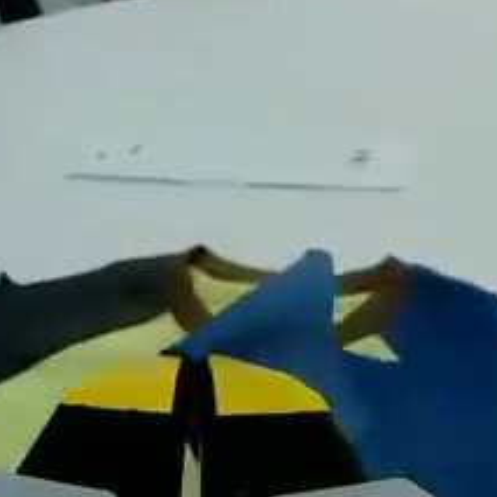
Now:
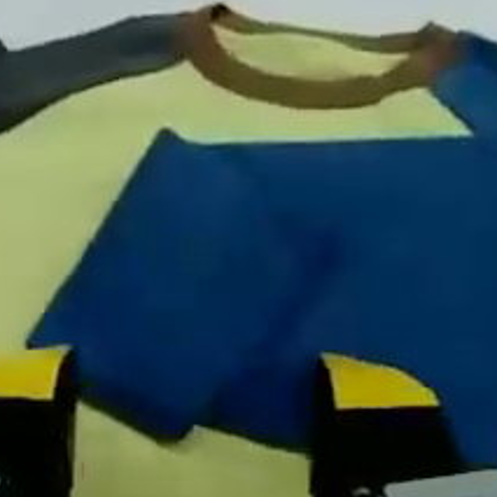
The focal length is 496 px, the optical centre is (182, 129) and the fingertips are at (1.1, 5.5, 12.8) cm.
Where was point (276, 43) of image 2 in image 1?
[247, 290]
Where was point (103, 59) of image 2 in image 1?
[98, 304]
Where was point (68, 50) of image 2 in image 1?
[68, 291]
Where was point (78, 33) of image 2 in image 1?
[75, 273]
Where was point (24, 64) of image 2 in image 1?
[31, 302]
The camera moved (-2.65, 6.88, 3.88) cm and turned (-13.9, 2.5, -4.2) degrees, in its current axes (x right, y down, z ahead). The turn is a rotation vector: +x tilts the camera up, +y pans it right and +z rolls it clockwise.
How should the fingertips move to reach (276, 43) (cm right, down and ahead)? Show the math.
In image 1: (247, 290)
Lens distortion: too large to triangulate
Estimated depth ≈ 24.0 cm
Right of the camera ≈ 4.7 cm
Down from the camera ≈ -4.3 cm
Offset = (right, down, depth) - fingertips = (4.7, -4.3, 24.0) - (1.1, 5.5, 12.8) = (3.6, -9.8, 11.2) cm
Between the fingers? no
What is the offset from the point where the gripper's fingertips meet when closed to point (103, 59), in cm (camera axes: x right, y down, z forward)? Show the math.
In image 1: (98, 304)
Lens distortion: too large to triangulate
Estimated depth ≈ 25.6 cm
Right of the camera = (x - centre x) · depth / focal length = (103 - 182) · 25.6 / 496 = -4.1 cm
Down from the camera = (y - centre y) · depth / focal length = (59 - 129) · 25.6 / 496 = -3.6 cm
Offset = (right, down, depth) - fingertips = (-4.1, -3.6, 25.6) - (1.1, 5.5, 12.8) = (-5.2, -9.1, 12.8) cm
Between the fingers? no
